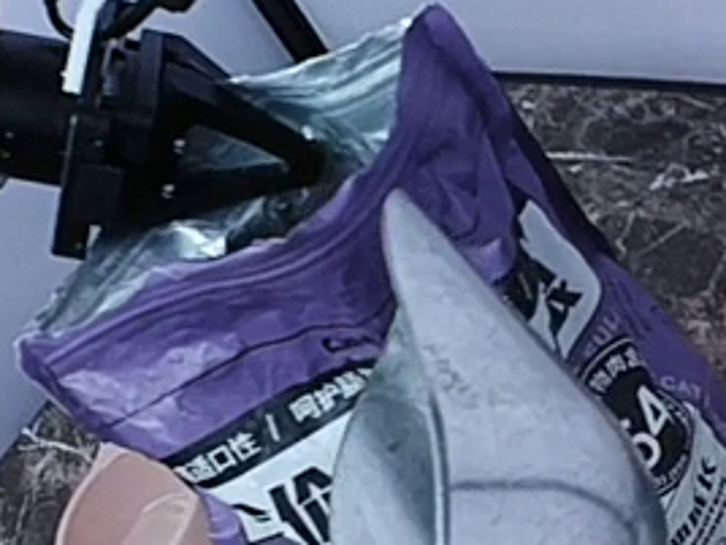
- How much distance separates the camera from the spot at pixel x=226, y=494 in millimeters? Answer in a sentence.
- The camera sees the spot at pixel x=226, y=494 at a depth of 337 millimeters.
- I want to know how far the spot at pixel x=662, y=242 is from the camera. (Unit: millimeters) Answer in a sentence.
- The z-distance from the camera to the spot at pixel x=662, y=242 is 611 millimeters.
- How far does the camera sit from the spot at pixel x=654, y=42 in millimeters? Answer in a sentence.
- Looking through the camera, the spot at pixel x=654, y=42 is about 730 millimeters away.
